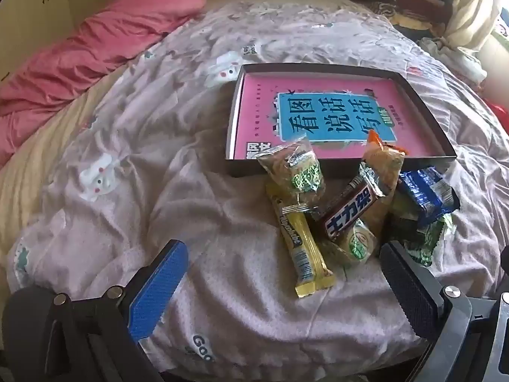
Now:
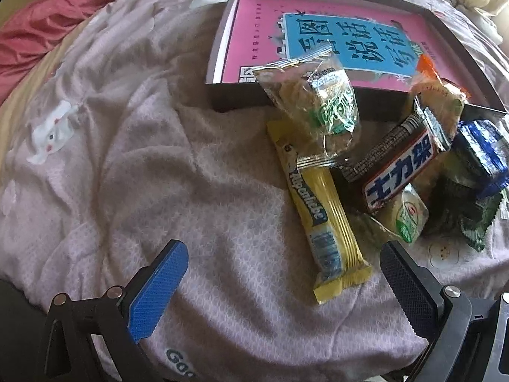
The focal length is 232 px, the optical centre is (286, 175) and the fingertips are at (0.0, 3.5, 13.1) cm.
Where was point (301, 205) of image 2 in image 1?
[286, 236]
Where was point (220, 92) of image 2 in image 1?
[234, 163]
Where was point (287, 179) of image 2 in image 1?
[278, 220]
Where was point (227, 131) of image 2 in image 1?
[240, 190]
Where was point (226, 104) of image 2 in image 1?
[238, 172]
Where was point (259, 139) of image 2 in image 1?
[261, 196]
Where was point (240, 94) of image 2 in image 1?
[247, 166]
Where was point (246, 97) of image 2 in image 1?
[251, 168]
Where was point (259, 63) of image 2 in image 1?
[259, 140]
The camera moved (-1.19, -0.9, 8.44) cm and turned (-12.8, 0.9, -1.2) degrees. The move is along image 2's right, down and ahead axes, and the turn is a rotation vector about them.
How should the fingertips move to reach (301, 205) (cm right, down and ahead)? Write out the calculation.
Match in image 1: (286, 236)
Lens distortion: small
Corrected for the turn = (286, 236) rotated by (12.8, -0.9, 1.2) degrees = (282, 183)
Parallax in y = 183 − 205 = -22 px
Pixels from centre = 183 − 175 = 8 px
Depth = (focal length × move down − pixels from centre × move ahead) ÷ parallax = (232 × (-0.9) − 8 × 8.44) ÷ (-22) = (-208.8 − 67.52) ÷ (-22) = -276.32 ÷ (-22) = 12.6 cm
Right of the camera = (x − centre x) × depth ÷ focal length = (301 − 286) × 12.6 ÷ 232 = 0.8 cm
Down from the camera = (y − centre y) × depth ÷ focal length = (205 − 175) × 12.6 ÷ 232 = 1.6 cm
Offset = (right, down, depth) − fingertips = (0.8, 1.6, 12.6) − (0.0, 3.5, 13.1) = (0.8, -1.9, -0.5) cm
Between the fingers? no
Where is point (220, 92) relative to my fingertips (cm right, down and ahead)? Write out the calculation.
Match in image 1: (234, 163)
Lens distortion: too large to triangulate
Estimated depth ≈ 14.4 cm
Right of the camera ≈ -4.4 cm
Down from the camera ≈ -5.6 cm
Offset = (right, down, depth) − fingertips = (-4.4, -5.6, 14.4) − (0.0, 3.5, 13.1) = (-4.4, -9.1, 1.3) cm
Between the fingers? no
